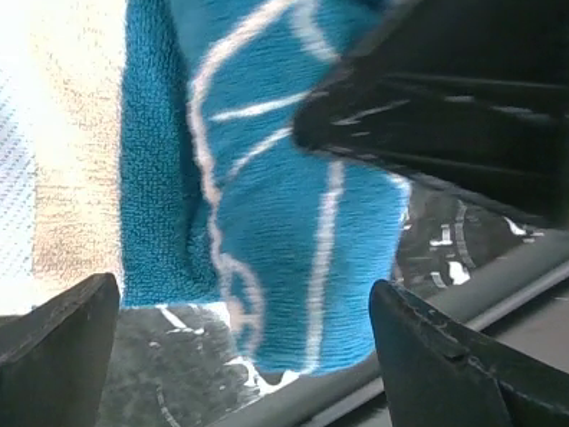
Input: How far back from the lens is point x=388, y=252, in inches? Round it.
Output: Roughly 7 in.
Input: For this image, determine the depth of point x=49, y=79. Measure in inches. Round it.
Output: Roughly 7 in.
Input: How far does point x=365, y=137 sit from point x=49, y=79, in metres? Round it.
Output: Roughly 0.10 m.
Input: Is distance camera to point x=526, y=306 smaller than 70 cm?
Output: Yes.
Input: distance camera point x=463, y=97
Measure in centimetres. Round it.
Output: Roughly 12 cm.
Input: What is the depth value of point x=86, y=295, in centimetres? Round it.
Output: Roughly 12 cm.
